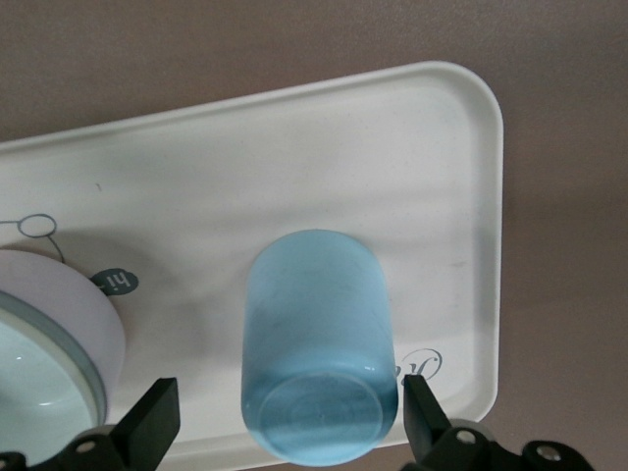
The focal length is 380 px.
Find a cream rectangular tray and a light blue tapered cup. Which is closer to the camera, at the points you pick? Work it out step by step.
Cream rectangular tray: pixel (433, 166), depth ≈ 18.1 cm
Light blue tapered cup: pixel (320, 358), depth ≈ 12.3 cm
Depths: 12.3 < 18.1
Answer: light blue tapered cup
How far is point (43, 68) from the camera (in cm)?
16.0
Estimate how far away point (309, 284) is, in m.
0.156
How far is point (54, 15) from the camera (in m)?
0.152
